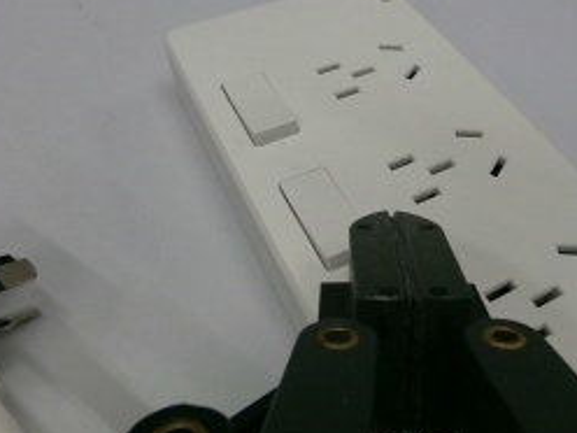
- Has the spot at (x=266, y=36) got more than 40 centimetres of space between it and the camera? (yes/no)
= no
